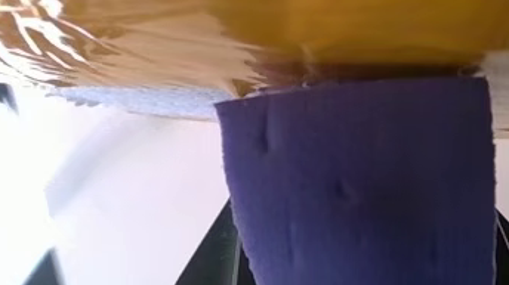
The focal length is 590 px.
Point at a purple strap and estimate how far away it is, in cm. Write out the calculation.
Pixel: (361, 182)
Edges: (257, 284), (493, 265)
Apparent span = sqrt((493 - 257)^2 + (284 - 265)^2) = 237 px
Real span: about 2.4 cm
Distance = focal length * real span / apparent span = 590 * 2.4 / 237 = 6.0 cm
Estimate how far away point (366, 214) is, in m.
0.058
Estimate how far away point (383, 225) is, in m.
0.058
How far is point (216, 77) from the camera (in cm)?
6.8
